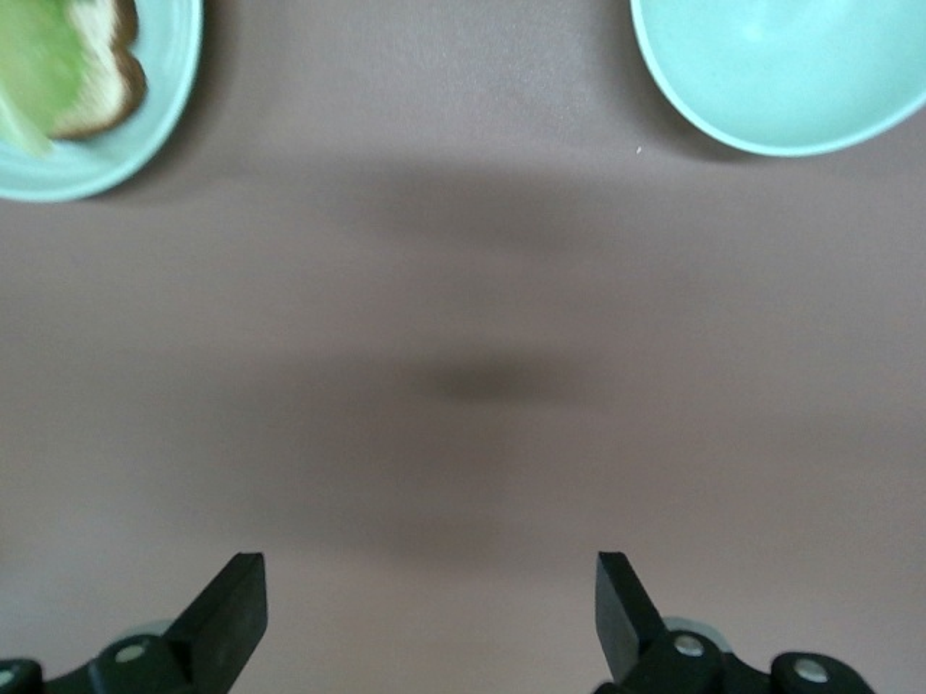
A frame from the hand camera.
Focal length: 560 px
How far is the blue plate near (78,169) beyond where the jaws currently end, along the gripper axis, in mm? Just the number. 130
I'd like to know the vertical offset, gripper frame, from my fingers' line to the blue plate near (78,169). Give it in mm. up 144
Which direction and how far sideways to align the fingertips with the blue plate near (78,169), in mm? left 187
